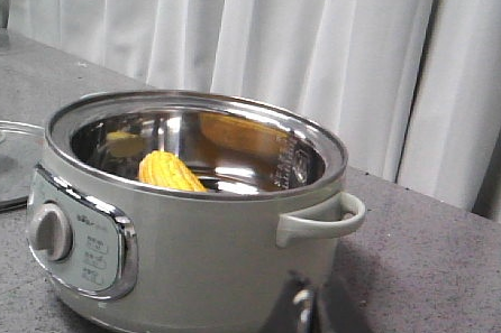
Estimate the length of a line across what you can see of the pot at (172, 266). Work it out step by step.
True size ~ 22.2 cm
Opposite edges: (29, 197), (336, 238)
Size in pixels = sqrt((336 - 29)**2 + (238 - 197)**2) = 310 px
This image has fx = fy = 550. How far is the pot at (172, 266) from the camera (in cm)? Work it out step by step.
Depth = focal length * true size / size in pixels = 550 * 22.2 / 310 = 39.4 cm
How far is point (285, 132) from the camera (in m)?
0.530
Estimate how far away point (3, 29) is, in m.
1.235
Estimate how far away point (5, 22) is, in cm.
127.0
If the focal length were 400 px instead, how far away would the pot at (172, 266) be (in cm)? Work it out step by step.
Depth = focal length * true size / size in pixels = 400 * 22.2 / 310 = 28.6 cm
